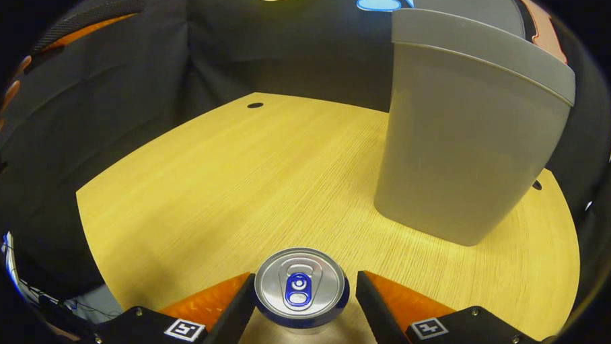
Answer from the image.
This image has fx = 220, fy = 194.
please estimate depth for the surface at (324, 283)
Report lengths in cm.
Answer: 11.4 cm
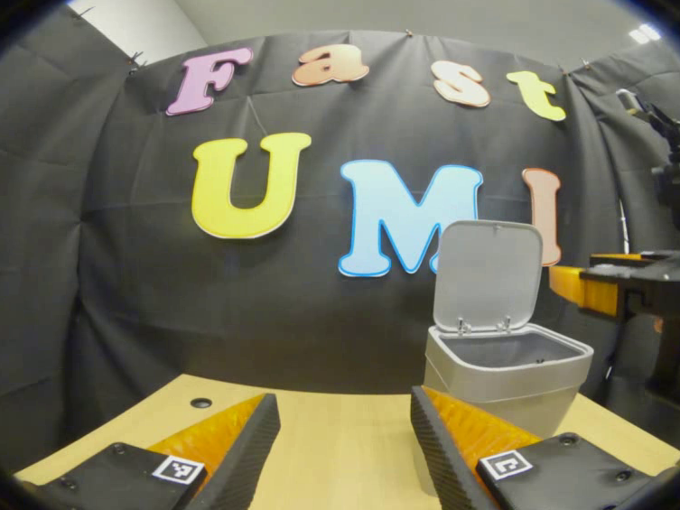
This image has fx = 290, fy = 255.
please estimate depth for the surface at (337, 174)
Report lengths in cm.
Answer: 74.7 cm
